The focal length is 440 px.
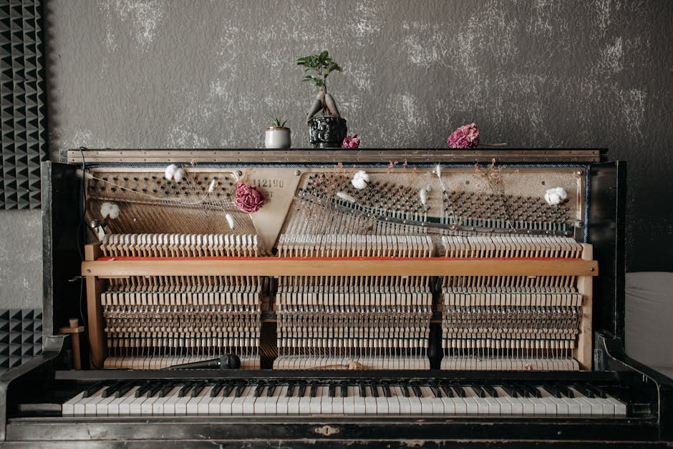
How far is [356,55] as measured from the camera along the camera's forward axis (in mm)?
3400

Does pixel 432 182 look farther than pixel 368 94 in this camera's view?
No

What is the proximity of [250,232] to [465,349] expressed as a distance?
58.7 inches

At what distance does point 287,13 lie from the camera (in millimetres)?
3400

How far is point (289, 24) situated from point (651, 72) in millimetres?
2800

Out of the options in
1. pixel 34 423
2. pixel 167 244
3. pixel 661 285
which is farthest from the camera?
pixel 661 285

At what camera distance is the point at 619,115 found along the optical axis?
338 centimetres

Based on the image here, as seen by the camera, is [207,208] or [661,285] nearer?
[207,208]

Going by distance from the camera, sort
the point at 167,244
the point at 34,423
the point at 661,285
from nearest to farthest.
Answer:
the point at 34,423
the point at 167,244
the point at 661,285

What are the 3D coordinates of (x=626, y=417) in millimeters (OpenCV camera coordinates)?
(1346, 894, 2033)

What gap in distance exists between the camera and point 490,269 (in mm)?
2416

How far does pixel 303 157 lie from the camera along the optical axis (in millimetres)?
2574

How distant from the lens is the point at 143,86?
344 centimetres

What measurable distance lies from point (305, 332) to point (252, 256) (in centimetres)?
55

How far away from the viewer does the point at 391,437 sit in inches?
78.2

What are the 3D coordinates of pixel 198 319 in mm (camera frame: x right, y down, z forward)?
(-808, 560, 2570)

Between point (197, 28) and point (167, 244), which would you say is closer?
point (167, 244)

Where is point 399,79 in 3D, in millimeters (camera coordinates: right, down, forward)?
(487, -1133, 3410)

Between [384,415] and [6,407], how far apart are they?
1.75m

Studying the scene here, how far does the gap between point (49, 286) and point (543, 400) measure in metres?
2.61

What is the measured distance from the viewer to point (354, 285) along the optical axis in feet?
8.47

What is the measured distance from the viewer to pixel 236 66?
11.2 feet

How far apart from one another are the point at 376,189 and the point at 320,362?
1069mm
